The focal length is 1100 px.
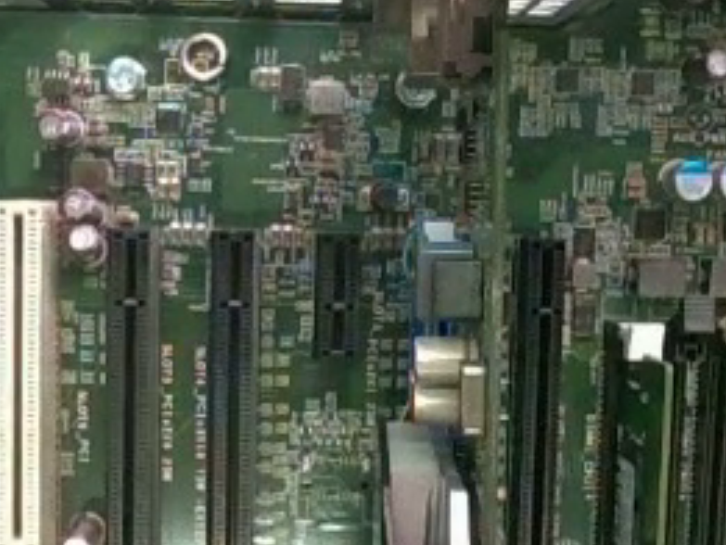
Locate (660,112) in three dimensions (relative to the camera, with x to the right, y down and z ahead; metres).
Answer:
(0.061, -0.033, 0.224)

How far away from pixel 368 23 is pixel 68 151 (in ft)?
0.215

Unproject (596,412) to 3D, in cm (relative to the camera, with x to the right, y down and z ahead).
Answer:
(4.9, 2.9, 22.8)

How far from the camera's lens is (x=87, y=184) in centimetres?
22.0

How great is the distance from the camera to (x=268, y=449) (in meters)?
0.226

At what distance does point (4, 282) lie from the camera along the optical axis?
0.694ft

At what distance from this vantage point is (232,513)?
0.744ft

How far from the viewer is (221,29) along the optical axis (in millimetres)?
220

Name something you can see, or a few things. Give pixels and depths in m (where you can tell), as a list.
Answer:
- green motherboard (276, 143): 0.222 m
- gpu (429, 529)

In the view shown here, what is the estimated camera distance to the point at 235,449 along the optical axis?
0.226 m

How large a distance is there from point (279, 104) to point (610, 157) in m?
0.069

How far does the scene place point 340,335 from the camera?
222 mm

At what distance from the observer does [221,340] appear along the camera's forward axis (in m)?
0.223

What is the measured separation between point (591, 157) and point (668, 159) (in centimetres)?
1.6

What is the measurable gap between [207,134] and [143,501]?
7.6 cm
